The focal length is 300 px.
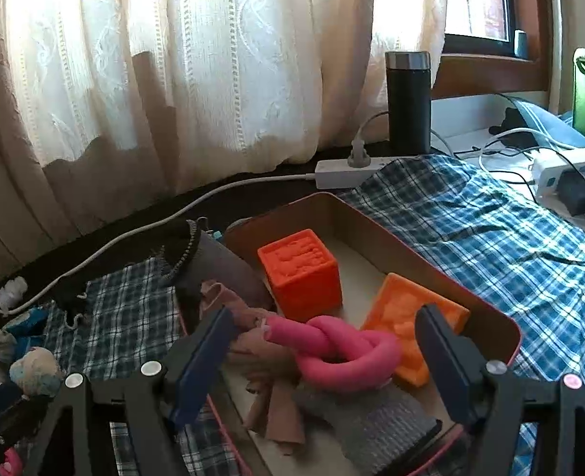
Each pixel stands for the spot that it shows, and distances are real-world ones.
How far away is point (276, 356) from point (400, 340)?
75mm

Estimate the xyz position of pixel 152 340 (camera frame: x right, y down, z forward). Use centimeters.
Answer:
(-14.2, 10.2, 25.9)

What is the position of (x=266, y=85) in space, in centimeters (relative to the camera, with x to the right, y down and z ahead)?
(-3.9, -20.6, 36.0)

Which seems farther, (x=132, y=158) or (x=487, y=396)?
(x=132, y=158)

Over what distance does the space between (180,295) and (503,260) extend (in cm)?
30.7

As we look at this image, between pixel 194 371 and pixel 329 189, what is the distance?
0.379 metres

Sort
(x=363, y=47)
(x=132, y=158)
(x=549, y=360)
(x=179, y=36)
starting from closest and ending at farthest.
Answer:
(x=549, y=360) < (x=179, y=36) < (x=363, y=47) < (x=132, y=158)

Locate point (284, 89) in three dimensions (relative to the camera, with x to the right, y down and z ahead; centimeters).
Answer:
(-1.6, -20.6, 37.5)

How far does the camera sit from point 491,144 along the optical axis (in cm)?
54.0

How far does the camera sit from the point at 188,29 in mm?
303

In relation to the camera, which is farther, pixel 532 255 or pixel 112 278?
pixel 112 278

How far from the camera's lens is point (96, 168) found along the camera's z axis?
41.8 cm

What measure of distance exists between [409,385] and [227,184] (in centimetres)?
40.6

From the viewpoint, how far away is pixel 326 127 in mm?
460

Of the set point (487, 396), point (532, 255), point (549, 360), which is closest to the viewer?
point (487, 396)

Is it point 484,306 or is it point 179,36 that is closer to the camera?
point 484,306

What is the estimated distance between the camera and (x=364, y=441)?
0.121 meters

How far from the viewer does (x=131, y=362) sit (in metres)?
0.239

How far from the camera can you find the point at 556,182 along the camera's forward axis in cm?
33.3

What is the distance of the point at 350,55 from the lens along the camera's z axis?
0.378 metres

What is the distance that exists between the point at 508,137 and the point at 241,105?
0.608m

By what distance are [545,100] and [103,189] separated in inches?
55.19

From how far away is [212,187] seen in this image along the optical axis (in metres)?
0.499
